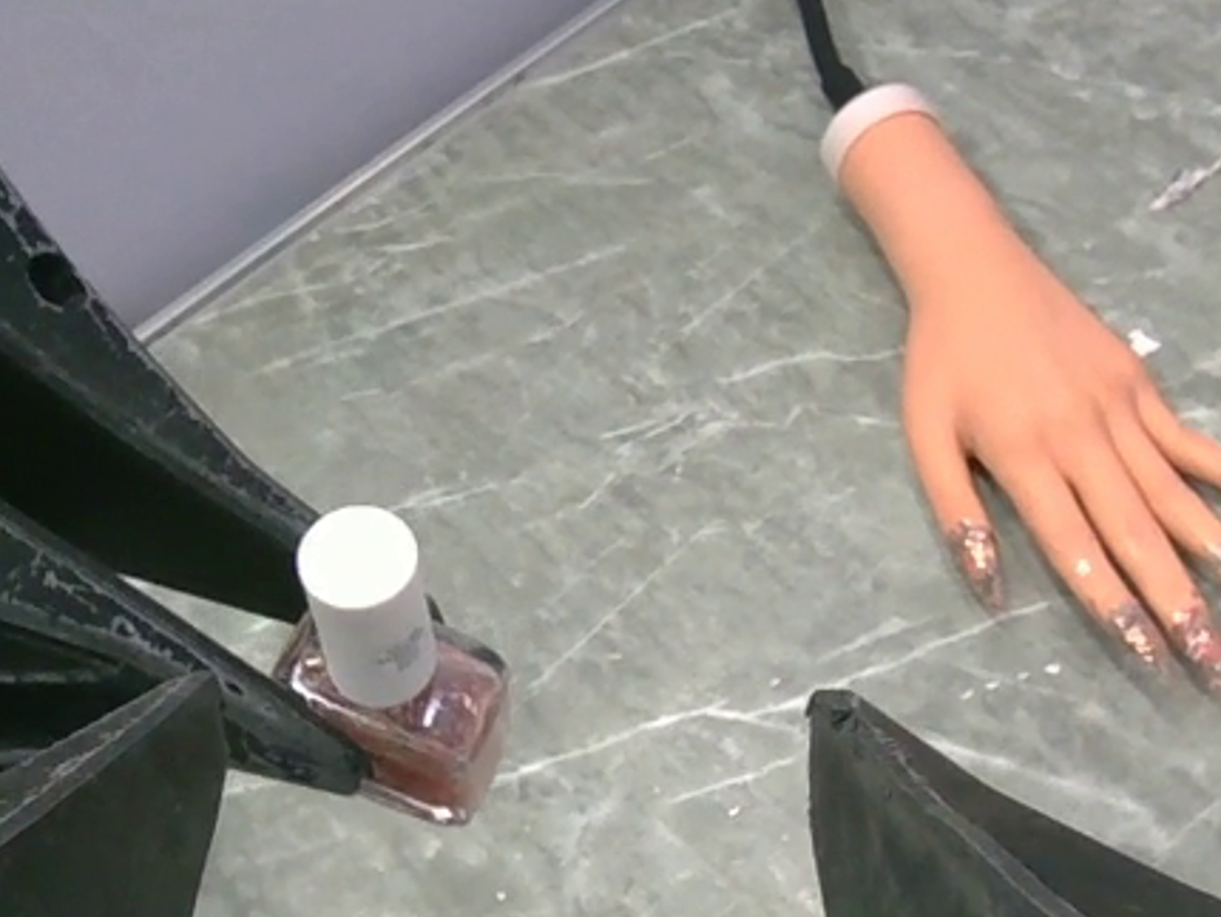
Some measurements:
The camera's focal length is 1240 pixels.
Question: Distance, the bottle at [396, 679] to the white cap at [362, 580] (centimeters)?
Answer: 2.6

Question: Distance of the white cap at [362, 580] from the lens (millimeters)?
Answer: 159

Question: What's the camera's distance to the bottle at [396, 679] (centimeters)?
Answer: 18.1

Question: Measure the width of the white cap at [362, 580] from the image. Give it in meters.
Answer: 0.015

